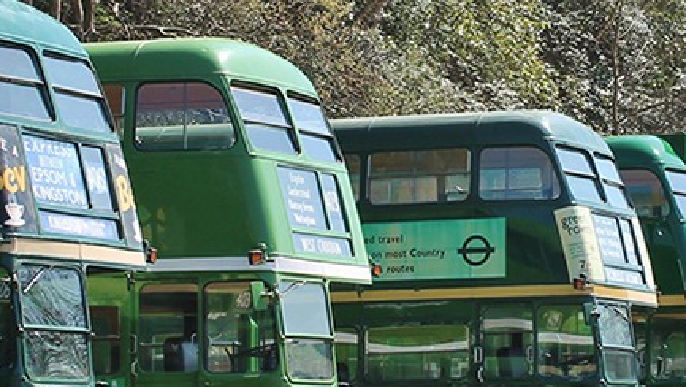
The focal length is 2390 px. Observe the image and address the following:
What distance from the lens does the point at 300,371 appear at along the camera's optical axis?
17.7 metres

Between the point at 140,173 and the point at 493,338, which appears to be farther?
the point at 493,338

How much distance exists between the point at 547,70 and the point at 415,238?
643 inches

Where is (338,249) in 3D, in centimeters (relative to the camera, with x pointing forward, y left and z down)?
(1851, 4, 44)

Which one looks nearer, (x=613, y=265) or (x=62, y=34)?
(x=62, y=34)

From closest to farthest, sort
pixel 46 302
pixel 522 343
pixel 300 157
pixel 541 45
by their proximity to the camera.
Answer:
pixel 46 302, pixel 300 157, pixel 522 343, pixel 541 45

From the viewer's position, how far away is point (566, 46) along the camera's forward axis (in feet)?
137

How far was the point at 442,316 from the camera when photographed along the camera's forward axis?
22.1 meters

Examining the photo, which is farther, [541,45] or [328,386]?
[541,45]

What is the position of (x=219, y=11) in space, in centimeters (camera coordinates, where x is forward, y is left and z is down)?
(2854, 147, -216)

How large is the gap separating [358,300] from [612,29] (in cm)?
2042

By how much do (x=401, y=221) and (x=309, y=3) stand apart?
8166 millimetres

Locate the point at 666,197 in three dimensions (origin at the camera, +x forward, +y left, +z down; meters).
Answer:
(24.57, -3.32, 0.04)

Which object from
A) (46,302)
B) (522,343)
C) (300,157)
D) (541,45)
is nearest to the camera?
(46,302)

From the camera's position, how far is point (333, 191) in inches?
732

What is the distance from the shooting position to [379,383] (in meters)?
22.0

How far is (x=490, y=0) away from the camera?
36872 millimetres

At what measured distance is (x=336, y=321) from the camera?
72.5 ft

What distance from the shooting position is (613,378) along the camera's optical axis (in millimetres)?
22008

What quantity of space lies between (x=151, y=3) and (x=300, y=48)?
78.9 inches

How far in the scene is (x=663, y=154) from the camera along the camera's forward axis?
81.6ft

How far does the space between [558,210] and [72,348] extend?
7387 millimetres

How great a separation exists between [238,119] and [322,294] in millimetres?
1597
